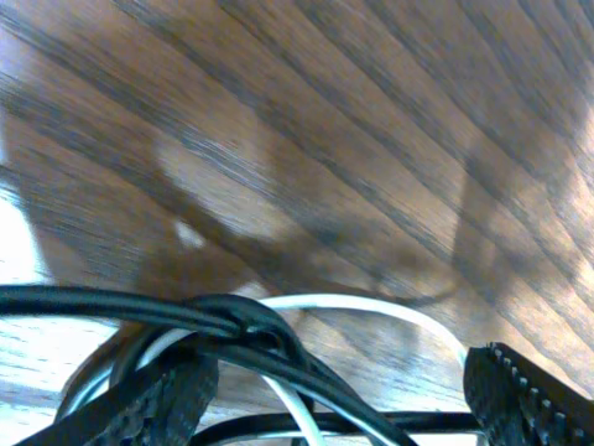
Prompt: Does the camera see pixel column 354, row 77 from a shorter distance than pixel column 443, row 252? Write 1 for yes and 0 for no.
Response: 1

Prompt: So how far is pixel column 298, row 385 from pixel column 35, row 273 (cm)?
Response: 5.8 cm

Prompt: What distance is pixel column 255, row 260 from the camera at (cm)?
Response: 9.3 cm

Prompt: Find the distance between pixel column 31, row 423 and the camera. [cm]
Response: 9.8 cm

Prompt: Pixel column 35, row 273 — depth (cm)?
Response: 8.2 cm

Prompt: Camera distance of pixel column 298, row 385 (cm)?
Response: 9.3 cm

Prompt: Where along the depth axis is pixel column 311, row 92, counting from the camera (cm)?
Response: 7.8 cm

